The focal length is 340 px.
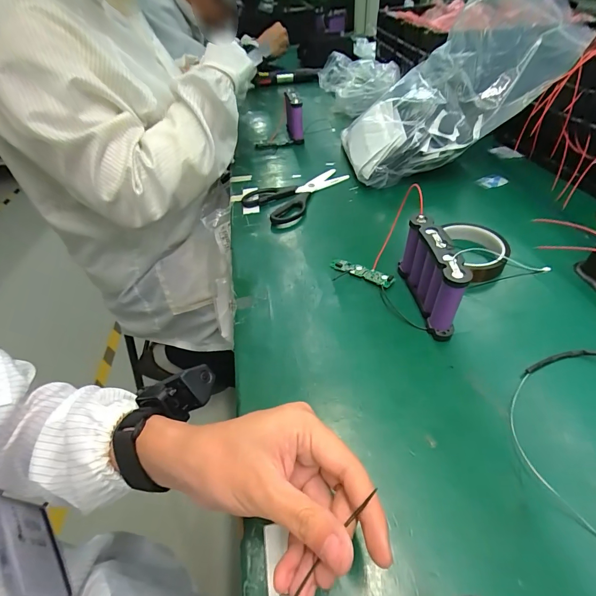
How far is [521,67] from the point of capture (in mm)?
462

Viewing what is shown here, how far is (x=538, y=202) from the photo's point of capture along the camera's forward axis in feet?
1.675

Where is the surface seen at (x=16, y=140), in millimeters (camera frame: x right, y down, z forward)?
(-382, -214, 468)

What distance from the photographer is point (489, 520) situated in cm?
24.2

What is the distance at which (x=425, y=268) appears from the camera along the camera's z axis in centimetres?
36.6

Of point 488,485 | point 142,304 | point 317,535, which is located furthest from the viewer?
point 142,304

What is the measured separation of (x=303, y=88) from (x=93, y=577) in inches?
48.26

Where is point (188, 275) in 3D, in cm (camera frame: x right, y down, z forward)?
(-23.1, -4.7, 72.5)

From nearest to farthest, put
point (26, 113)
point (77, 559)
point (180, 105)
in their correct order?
point (77, 559) < point (26, 113) < point (180, 105)

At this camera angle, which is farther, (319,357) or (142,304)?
(142,304)

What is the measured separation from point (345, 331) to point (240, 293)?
0.136 m

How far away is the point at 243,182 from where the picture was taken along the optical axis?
0.641 meters

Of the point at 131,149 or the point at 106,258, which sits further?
the point at 106,258

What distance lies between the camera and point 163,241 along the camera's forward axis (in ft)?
2.133

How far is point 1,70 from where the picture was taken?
41.7 cm

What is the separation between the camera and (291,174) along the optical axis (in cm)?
65.4

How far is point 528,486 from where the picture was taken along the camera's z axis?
10.05 inches

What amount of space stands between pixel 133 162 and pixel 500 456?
544 mm

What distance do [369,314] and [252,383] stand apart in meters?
0.147

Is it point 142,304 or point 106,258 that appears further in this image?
point 142,304

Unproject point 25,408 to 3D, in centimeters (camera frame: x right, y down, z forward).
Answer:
(-24.3, 9.9, 30.8)

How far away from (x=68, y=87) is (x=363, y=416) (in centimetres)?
51.9

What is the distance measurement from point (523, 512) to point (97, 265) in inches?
30.25
